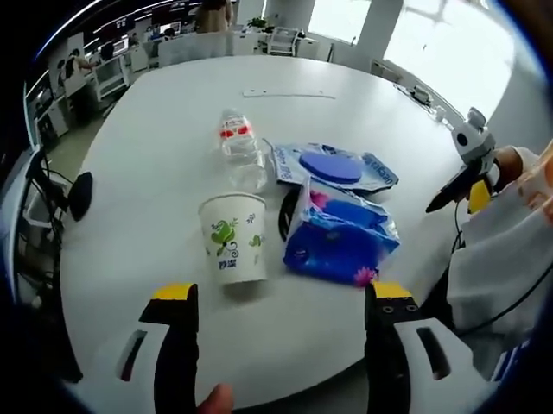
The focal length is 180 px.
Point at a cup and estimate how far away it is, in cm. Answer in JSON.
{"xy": [232, 249], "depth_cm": 14.7}
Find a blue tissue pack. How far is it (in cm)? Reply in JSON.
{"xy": [339, 239], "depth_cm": 18.6}
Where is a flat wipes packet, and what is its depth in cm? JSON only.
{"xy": [335, 166], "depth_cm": 26.9}
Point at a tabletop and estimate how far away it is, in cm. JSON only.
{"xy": [155, 155], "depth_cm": 26.1}
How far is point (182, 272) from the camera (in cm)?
17.7
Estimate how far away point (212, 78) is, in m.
0.47
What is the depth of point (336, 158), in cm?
29.3
